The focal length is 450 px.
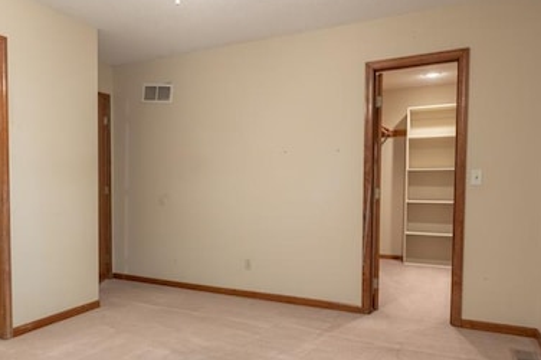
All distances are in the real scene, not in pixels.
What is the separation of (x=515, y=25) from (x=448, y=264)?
3777mm

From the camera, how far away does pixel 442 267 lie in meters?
6.27

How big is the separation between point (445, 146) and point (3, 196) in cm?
571

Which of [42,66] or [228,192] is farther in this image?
[228,192]

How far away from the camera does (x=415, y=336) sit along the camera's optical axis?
3296 mm

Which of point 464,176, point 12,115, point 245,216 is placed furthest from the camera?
point 245,216

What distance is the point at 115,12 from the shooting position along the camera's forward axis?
3482 millimetres

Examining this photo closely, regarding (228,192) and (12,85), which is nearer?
(12,85)

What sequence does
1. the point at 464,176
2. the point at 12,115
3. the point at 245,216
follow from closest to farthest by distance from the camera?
the point at 12,115
the point at 464,176
the point at 245,216

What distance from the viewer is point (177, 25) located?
3825mm

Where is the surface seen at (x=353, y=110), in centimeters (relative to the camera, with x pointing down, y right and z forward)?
(-58, 68, 395)

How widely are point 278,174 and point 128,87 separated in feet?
6.81

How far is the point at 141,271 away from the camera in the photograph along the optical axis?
494 centimetres

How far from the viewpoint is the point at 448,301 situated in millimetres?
4341

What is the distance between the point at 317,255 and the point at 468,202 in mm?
1285

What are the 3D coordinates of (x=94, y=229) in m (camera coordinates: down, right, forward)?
(0.43, -1.54, 3.77)

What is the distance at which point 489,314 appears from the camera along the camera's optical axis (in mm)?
3467

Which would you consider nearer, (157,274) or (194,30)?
(194,30)

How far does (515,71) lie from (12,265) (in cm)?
382

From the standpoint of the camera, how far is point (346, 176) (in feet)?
13.0

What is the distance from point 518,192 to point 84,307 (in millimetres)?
3471

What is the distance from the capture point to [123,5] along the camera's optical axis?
335cm

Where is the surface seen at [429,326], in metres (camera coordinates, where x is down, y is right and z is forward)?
(1.13, 1.21, 3.55)
